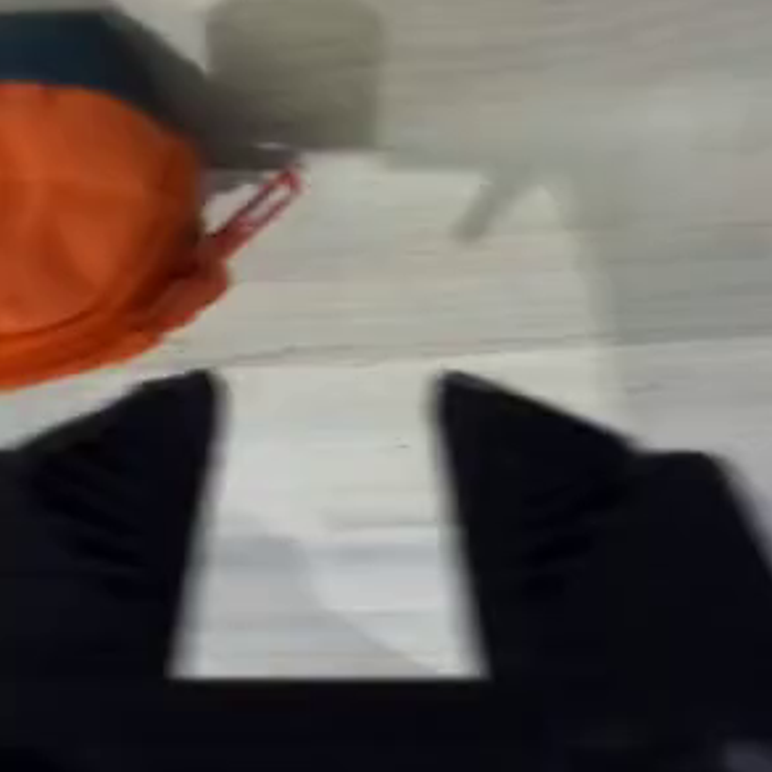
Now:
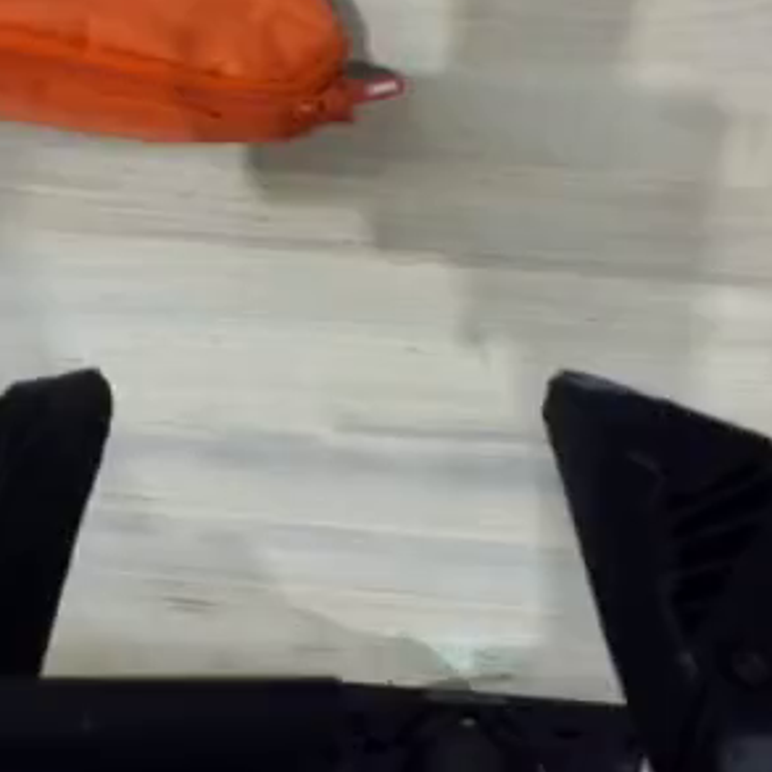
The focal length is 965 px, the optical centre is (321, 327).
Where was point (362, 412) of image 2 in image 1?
[353, 511]
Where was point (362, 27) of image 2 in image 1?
[222, 103]
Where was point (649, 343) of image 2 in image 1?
[710, 406]
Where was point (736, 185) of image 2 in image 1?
out of view
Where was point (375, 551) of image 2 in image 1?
[405, 626]
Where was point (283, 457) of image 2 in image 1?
[274, 559]
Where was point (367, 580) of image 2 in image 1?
[403, 649]
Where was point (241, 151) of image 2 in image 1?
hidden
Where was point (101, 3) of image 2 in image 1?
out of view
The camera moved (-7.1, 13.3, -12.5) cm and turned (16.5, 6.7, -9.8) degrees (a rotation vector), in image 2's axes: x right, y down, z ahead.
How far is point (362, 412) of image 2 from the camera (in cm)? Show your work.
Same point in image 1: (353, 511)
Lens distortion: small
Corrected for the turn = (353, 511) rotated by (-16.5, -6.7, 9.8) degrees = (176, 819)
Disparity in y = 819 - 412 = 407 px
Pixels from centre = 819 - 327 = 492 px
Depth = (focal length · move down - pixels from centre · move ahead) / disparity = (965 · 13.3 - 492 · (-12.5)) / 407 = (12834.5 - (-6150)) / 407 = 18984.5 / 407 = 46.6 cm
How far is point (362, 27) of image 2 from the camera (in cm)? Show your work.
Same point in image 1: (222, 103)
Lens distortion: small
Corrected for the turn = (222, 103) rotated by (-16.5, -6.7, 9.8) degrees = (126, 359)
Disparity in y = 359 - 27 = 332 px
Pixels from centre = 359 - 327 = 32 px
Depth = (focal length · move down - pixels from centre · move ahead) / disparity = (965 · 13.3 - 32 · (-12.5)) / 332 = (12834.5 - (-400)) / 332 = 13234.5 / 332 = 39.9 cm
